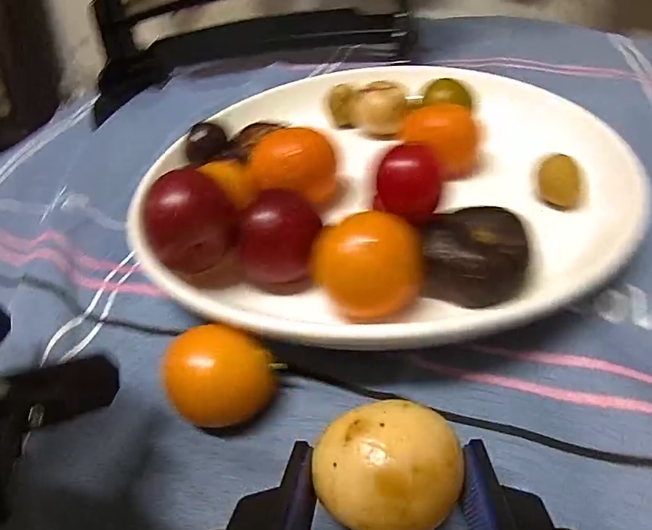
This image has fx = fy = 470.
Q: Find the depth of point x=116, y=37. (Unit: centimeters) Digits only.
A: 48.1
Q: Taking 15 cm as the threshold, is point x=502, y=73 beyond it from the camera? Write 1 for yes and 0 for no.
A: 1
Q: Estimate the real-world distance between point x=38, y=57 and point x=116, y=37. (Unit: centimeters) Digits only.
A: 112.6
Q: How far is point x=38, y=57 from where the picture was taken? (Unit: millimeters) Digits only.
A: 1242
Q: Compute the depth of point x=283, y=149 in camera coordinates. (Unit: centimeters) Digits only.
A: 21.8
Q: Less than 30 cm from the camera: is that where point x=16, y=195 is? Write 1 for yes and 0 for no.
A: 0
